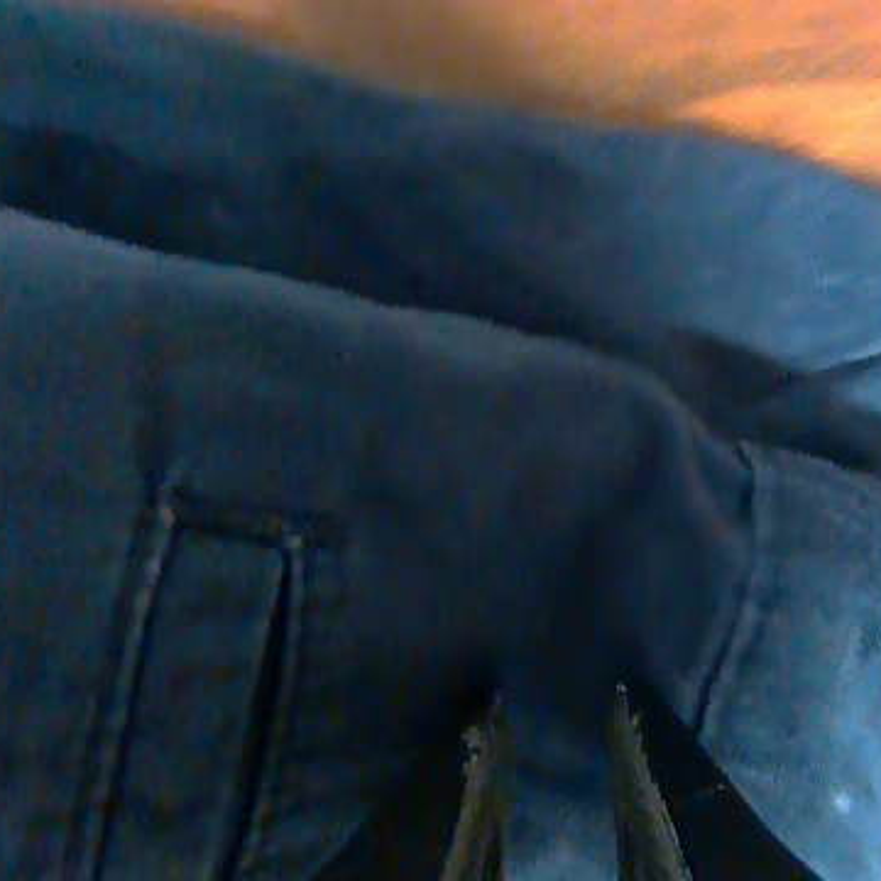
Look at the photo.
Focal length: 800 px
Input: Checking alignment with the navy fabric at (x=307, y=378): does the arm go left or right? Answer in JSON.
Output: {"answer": "left"}
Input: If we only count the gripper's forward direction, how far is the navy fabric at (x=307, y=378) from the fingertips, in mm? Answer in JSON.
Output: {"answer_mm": 27}
